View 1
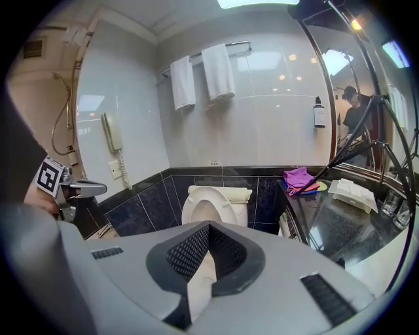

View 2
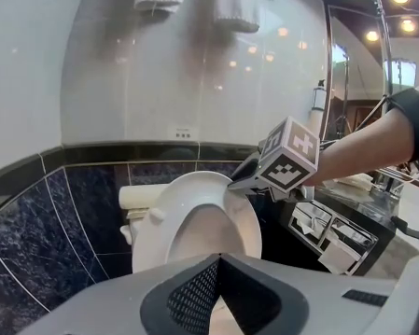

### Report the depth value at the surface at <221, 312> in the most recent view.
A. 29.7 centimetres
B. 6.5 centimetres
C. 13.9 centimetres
A.

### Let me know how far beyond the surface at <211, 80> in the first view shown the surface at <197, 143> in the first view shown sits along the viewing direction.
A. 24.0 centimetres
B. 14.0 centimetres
A.

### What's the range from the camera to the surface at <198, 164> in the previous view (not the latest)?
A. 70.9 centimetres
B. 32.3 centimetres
A.

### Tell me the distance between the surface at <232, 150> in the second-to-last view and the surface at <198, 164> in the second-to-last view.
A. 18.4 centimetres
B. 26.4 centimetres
B.

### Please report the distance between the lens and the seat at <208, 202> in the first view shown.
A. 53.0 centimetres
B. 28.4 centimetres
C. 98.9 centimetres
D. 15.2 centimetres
A.

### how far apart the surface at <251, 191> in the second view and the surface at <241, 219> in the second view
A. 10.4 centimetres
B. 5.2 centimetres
A.

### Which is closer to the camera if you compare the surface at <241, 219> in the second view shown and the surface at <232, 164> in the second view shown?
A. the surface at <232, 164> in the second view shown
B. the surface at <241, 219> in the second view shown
B.

